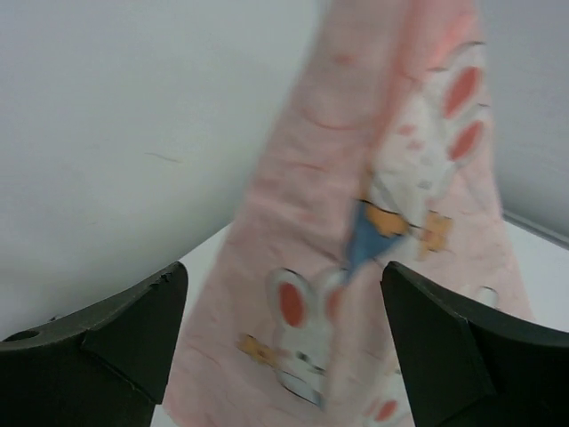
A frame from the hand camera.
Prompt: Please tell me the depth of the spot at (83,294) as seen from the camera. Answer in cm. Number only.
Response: 74.7

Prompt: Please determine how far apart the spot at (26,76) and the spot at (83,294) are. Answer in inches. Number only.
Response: 17.6

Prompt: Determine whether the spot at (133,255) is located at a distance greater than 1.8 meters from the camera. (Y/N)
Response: N

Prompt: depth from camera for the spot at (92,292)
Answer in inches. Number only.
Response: 29.8

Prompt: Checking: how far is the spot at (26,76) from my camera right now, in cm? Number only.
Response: 51.6

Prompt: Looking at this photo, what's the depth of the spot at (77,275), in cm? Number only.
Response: 71.8

